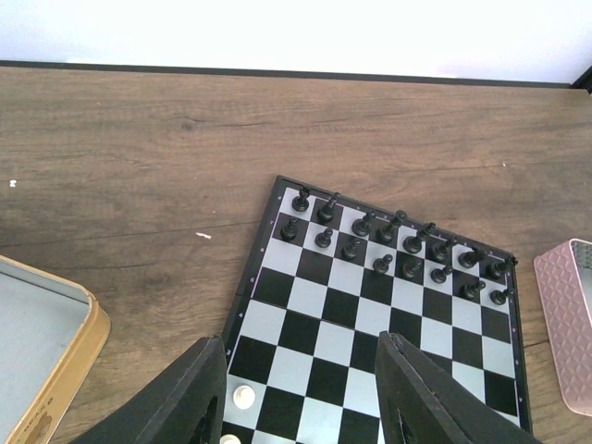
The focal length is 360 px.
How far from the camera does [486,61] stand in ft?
2.020

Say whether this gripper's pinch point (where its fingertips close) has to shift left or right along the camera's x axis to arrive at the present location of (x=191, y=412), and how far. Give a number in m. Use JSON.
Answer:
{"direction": "left", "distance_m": 0.022}

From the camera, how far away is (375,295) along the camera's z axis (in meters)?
0.341

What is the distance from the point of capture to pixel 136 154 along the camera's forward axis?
1.256 ft

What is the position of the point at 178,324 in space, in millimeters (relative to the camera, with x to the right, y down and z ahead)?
(-102, 84, 306)

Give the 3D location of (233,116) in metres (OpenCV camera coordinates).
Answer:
(-0.081, -0.133, 0.442)

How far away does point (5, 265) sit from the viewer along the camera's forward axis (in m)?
0.260

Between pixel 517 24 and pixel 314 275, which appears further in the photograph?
pixel 517 24

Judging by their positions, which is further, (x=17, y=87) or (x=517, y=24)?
(x=517, y=24)

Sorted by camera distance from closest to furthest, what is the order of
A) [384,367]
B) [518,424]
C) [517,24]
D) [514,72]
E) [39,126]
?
[384,367] < [518,424] < [39,126] < [517,24] < [514,72]

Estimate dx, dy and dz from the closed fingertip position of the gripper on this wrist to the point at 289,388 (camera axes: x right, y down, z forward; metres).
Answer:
(-0.009, 0.094, 0.188)

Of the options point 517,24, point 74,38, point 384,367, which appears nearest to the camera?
point 384,367

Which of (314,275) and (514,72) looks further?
(514,72)

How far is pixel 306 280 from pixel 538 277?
0.922ft

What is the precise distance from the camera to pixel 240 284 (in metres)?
0.321

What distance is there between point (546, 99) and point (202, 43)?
0.583m

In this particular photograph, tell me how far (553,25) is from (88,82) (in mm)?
697

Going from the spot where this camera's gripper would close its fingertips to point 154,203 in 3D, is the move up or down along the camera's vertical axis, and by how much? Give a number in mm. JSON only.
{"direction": "up", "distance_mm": 56}

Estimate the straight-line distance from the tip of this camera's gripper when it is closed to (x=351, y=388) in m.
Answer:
0.225

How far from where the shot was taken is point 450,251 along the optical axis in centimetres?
38.8

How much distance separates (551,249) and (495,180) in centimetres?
11.1

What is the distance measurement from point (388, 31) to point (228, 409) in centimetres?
52.0

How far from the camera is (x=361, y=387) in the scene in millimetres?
296

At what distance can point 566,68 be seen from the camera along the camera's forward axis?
0.683 meters

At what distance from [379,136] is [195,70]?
0.859 feet

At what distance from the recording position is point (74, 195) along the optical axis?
343 mm

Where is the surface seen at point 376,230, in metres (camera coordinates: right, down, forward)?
(0.080, 0.006, 0.381)
